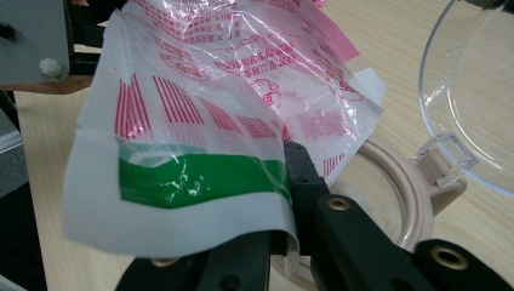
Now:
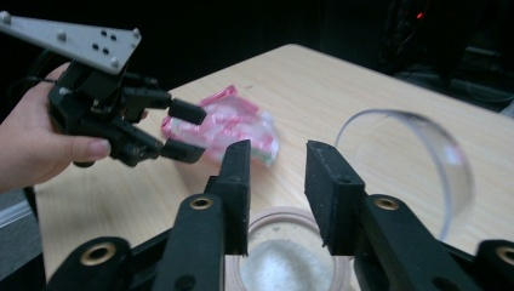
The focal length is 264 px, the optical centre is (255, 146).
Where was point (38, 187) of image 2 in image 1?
[20, 103]
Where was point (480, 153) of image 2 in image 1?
out of view
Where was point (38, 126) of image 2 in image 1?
out of view
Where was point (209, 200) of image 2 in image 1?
on the gripper
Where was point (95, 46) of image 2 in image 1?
out of view
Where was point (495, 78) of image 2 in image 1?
out of view
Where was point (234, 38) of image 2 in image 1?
out of view
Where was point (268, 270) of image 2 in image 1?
hidden
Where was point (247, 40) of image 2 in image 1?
out of view
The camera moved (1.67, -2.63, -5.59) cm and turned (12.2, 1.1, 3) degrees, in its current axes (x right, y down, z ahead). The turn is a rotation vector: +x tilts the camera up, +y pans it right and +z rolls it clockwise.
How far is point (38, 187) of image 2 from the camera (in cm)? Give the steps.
Same point in image 1: (20, 103)
Lens distortion: small
Corrected for the turn = (20, 103) rotated by (-12.2, -1.1, -3) degrees = (12, 172)
Disparity in x = 12 − 38 = -26 px
Pixels from centre = 12 − 255 = -243 px
Depth = (focal length × move right − pixels from centre × move ahead) ÷ disparity = (264 × 1.67 − (-243) × (-5.59)) ÷ (-26) = (440.88 − 1358.37) ÷ (-26) = -917.49 ÷ (-26) = 35.3 cm
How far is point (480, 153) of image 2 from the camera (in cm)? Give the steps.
Same point in image 1: out of view, so can't triangulate
Estimated depth ≈ 34.2 cm
